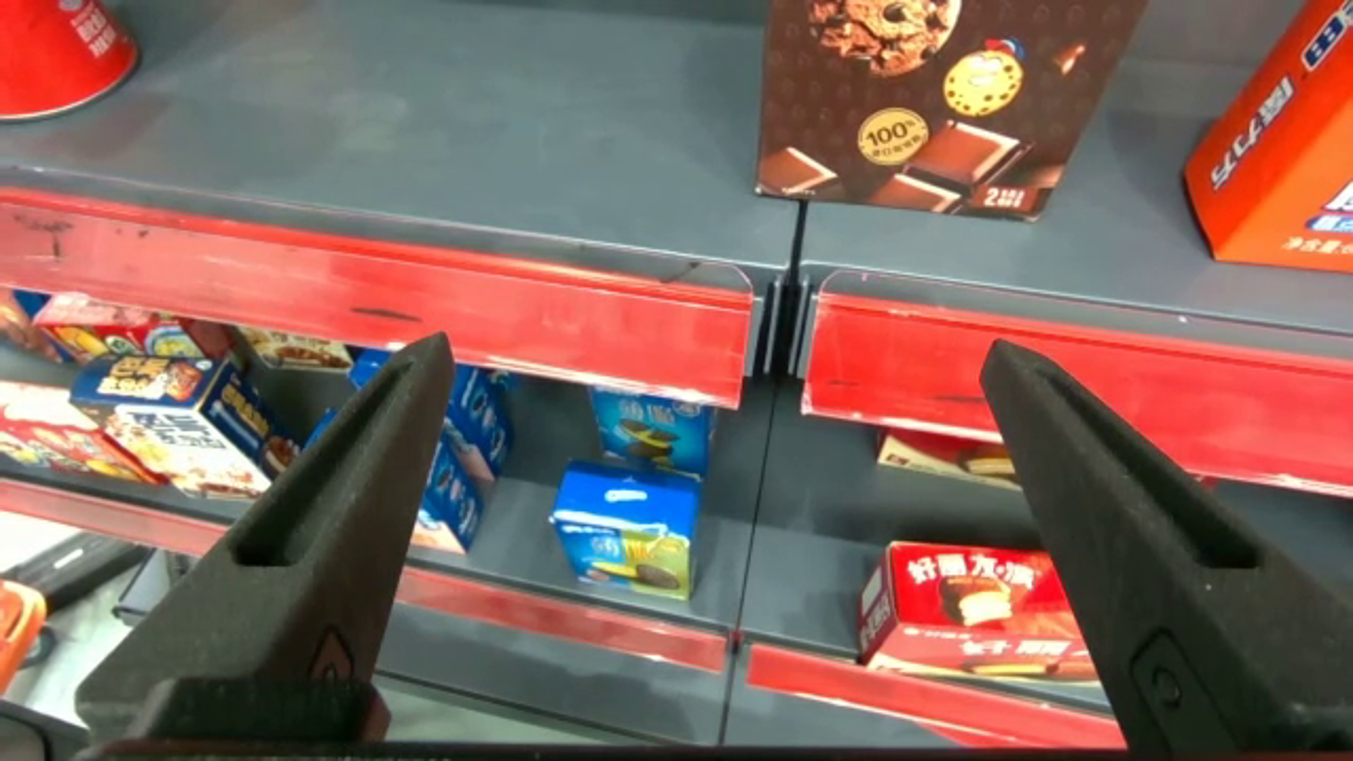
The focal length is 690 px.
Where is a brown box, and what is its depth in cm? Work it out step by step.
Position in the image: (933, 94)
Endpoints: (762, 109), (1091, 109)
Apparent size = 1091 - 762 = 329 px
Real size: about 8.9 cm
Depth = focal length * real size / apparent size = 690 * 8.9 / 329 = 18.7 cm
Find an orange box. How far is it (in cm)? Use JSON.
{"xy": [1271, 161], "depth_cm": 18.3}
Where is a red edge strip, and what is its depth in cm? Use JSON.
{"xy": [984, 719], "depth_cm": 52.8}
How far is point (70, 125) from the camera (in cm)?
27.5
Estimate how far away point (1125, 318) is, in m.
0.197
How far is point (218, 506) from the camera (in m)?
0.629
